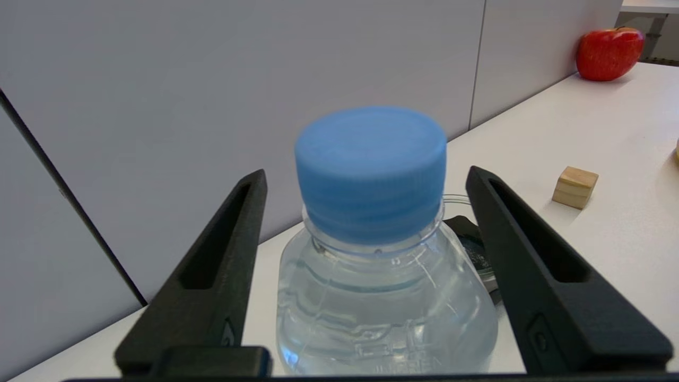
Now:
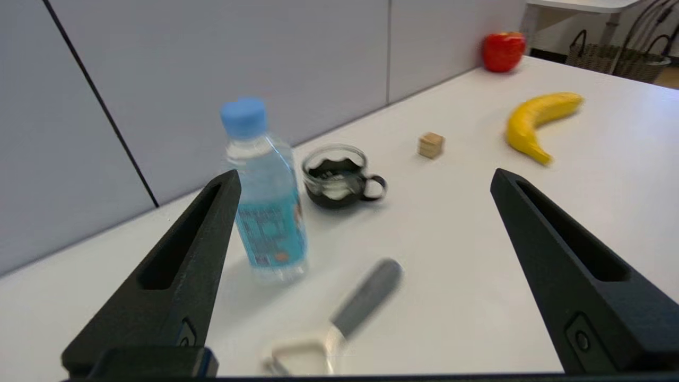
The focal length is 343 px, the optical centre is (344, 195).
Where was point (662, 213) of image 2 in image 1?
out of view
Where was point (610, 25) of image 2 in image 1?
[650, 37]
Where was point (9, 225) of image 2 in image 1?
out of view
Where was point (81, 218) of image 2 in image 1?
[0, 346]
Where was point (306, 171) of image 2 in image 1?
hidden
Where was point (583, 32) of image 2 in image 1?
hidden
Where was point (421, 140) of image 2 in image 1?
[561, 180]
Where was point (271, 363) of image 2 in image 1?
out of view
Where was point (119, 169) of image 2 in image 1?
[74, 254]
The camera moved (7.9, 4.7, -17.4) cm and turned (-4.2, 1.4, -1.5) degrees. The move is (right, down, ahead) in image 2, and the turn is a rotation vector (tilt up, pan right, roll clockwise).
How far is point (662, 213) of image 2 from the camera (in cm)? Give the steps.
Match in image 1: out of view, so can't triangulate
Depth by eye ≈ 37.5 cm
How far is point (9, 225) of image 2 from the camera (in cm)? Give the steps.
Match in image 1: out of view, so can't triangulate
Depth by eye ≈ 34.8 cm
